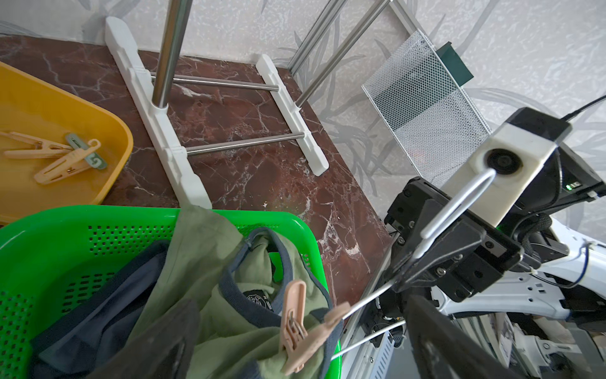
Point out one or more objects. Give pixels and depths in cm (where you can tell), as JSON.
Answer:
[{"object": "clothespin", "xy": [297, 327]}, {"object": "tray", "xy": [49, 108], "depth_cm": 28.5}]

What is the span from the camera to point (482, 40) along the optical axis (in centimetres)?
53.6

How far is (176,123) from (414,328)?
0.49 meters

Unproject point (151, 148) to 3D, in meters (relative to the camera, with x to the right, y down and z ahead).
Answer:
(-0.267, -0.066, 0.376)

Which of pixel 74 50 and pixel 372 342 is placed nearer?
pixel 74 50

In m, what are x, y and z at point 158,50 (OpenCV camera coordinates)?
(-0.329, -0.298, 0.488)

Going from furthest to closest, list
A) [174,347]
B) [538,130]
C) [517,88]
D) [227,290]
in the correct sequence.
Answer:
1. [517,88]
2. [227,290]
3. [538,130]
4. [174,347]

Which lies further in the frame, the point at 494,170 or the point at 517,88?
the point at 517,88

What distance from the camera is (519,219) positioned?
225mm

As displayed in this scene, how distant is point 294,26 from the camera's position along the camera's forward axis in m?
0.70

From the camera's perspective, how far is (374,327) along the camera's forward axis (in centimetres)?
51.2

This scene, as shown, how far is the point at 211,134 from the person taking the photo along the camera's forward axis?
0.47 meters

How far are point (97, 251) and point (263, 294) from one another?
20.9cm

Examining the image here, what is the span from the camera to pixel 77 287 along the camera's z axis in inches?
9.90

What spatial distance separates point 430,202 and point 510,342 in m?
1.04

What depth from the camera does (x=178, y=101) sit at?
45.1 centimetres

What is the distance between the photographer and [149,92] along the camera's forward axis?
0.37m

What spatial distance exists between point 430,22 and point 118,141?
2.527 feet
